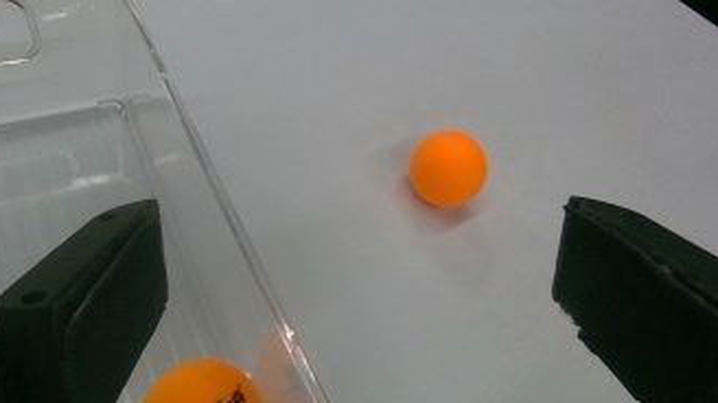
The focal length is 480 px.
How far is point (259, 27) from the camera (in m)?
0.324
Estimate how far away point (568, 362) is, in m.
0.221
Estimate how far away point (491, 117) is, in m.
0.319
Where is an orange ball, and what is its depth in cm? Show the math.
Location: (449, 160)
Endpoints: (410, 169), (487, 169)
Size in the image = 487 - 410 = 77 px
True size ≈ 3.8 cm
Distance = focal length × true size / size in the image = 480 × 3.8 / 77 = 23.7 cm
